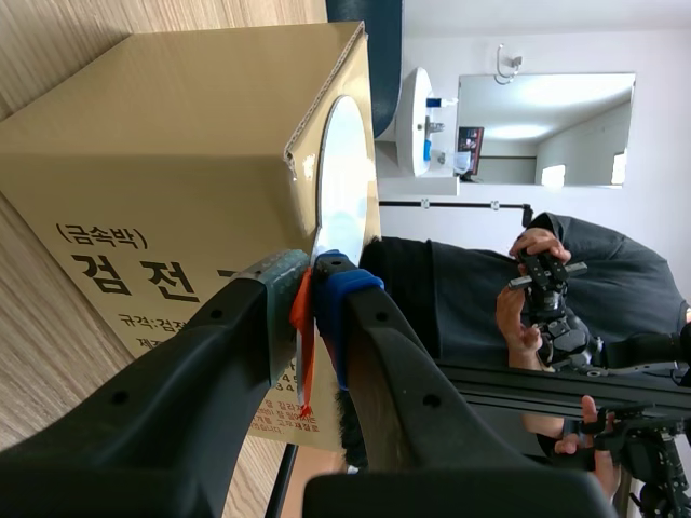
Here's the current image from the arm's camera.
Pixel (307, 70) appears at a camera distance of 5.3 in.
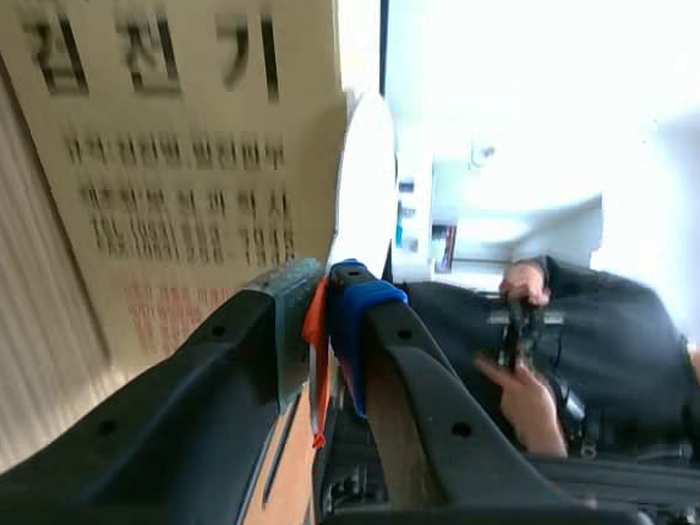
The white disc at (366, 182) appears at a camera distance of 6.0 in.
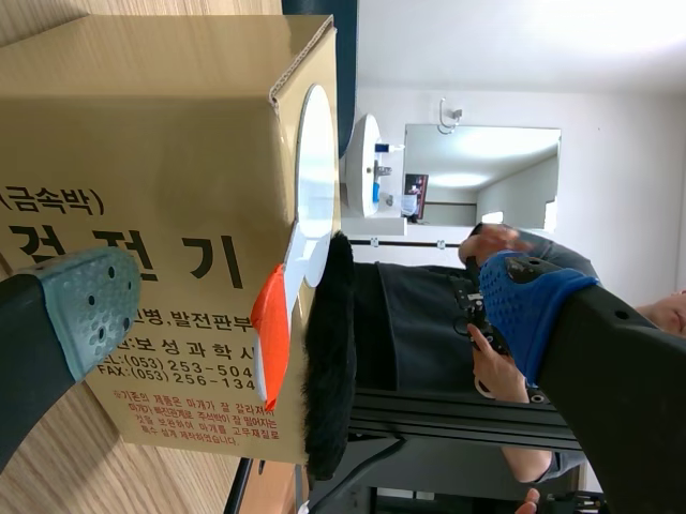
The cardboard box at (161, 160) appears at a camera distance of 4.1 in.
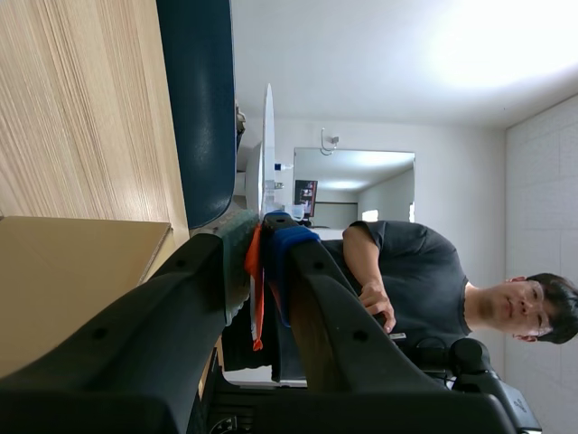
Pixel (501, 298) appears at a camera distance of 38.3 in.
